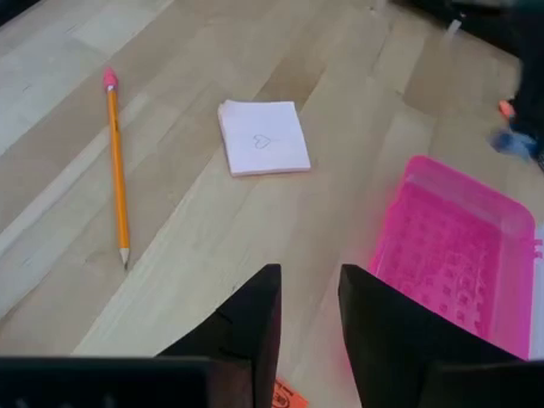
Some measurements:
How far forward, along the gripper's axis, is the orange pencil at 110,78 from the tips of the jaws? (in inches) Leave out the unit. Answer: 11.3
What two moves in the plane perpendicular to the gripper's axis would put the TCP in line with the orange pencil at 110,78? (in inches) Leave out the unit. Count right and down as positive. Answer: -6.5, -2.2
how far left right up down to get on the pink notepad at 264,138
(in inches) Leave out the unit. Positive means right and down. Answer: -0.8, -0.1
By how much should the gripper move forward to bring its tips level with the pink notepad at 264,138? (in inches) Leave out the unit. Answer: 10.7
